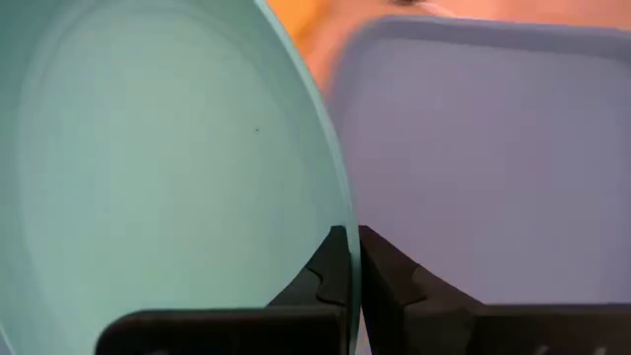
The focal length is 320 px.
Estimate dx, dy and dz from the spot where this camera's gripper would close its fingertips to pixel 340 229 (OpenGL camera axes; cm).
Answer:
(-0.3, 0.4, 0.7)

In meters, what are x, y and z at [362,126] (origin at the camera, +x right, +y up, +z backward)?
(0.052, 0.063, -0.374)

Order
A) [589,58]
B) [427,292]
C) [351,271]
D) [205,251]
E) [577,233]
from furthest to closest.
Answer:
[589,58], [577,233], [205,251], [351,271], [427,292]

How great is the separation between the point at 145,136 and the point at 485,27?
0.378 metres

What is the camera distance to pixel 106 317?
158mm

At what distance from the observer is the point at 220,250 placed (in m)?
0.138

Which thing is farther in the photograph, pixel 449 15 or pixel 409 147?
pixel 449 15

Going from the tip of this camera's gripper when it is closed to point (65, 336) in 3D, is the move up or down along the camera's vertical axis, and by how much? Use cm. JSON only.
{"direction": "down", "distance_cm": 6.2}

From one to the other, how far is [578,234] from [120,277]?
369 millimetres

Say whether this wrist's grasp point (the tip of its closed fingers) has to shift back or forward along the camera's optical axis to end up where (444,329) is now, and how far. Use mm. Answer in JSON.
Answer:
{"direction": "back", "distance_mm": 66}

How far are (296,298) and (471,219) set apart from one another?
0.304m

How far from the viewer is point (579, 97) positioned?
0.332 m

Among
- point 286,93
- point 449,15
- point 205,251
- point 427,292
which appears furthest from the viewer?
point 449,15

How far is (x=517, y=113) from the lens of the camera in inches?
13.50

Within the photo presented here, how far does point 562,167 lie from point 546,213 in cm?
5.2

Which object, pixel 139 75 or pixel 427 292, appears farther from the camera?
pixel 139 75

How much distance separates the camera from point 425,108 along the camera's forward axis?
1.200 feet

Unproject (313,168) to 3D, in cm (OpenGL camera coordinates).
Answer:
(-0.2, 0.5, -11.9)

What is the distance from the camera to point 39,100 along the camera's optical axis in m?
0.154

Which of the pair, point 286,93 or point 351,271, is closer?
point 351,271

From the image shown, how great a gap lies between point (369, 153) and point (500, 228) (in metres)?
0.153

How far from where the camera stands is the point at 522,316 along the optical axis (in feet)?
0.116

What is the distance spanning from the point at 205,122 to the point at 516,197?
0.312 meters

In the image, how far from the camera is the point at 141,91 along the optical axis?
0.453 ft

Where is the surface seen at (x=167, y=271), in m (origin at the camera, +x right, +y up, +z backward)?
(-0.070, -0.042, -0.147)

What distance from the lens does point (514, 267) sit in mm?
298

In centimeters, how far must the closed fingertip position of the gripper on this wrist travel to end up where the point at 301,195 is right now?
2.5
